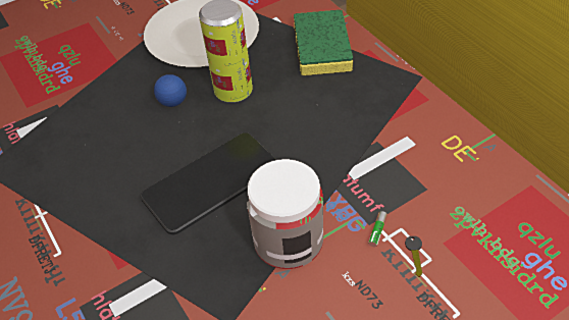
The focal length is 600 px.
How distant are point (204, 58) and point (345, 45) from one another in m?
0.203

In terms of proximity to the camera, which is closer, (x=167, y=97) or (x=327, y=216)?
(x=327, y=216)

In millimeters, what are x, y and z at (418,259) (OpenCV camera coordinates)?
(147, 109, 646)

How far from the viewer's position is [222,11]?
0.735m

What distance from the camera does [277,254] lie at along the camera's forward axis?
622 mm

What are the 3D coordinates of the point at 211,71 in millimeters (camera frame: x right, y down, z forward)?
(-95, -115, 793)

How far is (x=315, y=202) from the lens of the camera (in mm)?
586

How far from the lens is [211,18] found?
2.384 feet

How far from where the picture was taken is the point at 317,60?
83.3 cm

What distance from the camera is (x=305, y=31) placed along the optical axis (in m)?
0.877

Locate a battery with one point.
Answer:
(377, 228)

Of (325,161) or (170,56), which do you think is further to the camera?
(170,56)

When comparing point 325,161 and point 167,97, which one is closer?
point 325,161

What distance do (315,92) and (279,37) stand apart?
0.133m

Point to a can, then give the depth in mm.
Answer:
(226, 49), 750 mm

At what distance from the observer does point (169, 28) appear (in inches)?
36.59

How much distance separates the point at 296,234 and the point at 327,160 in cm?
17.5

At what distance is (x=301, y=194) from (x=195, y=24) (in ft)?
1.481

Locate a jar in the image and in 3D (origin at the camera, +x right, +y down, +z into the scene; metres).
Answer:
(286, 213), at (0.002, 0.051, 0.572)

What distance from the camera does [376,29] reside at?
148.5 centimetres

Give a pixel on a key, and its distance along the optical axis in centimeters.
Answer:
(414, 249), 65.4 centimeters
